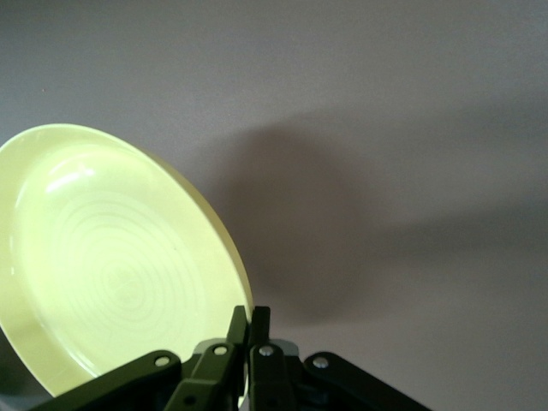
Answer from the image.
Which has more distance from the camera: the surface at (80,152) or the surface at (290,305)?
the surface at (290,305)
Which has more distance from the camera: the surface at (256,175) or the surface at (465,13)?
the surface at (256,175)
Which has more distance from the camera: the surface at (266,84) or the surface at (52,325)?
the surface at (266,84)
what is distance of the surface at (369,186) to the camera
27.0 centimetres
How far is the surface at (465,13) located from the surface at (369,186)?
13.4 centimetres
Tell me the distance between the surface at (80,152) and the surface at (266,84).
15.3 centimetres
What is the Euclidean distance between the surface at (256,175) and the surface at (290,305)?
12.9 centimetres
